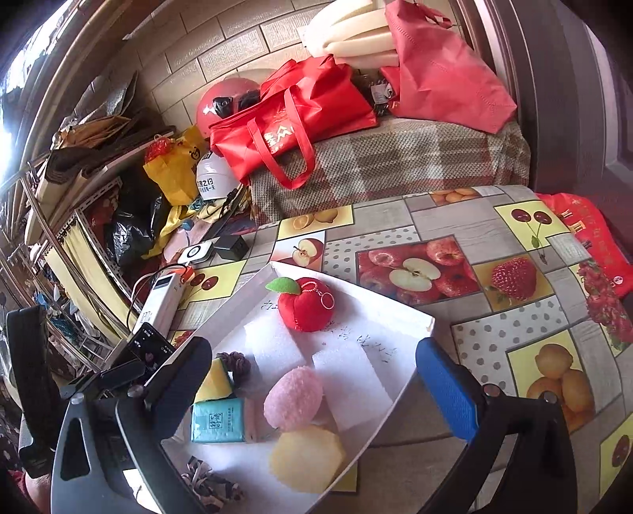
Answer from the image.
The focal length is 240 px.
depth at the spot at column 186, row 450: 200 millimetres
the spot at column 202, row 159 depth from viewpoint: 683 millimetres
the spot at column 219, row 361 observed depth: 227 millimetres
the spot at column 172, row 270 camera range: 501 millimetres
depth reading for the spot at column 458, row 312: 241 millimetres
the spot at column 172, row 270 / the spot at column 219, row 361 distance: 370 millimetres
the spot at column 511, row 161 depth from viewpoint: 381 millimetres
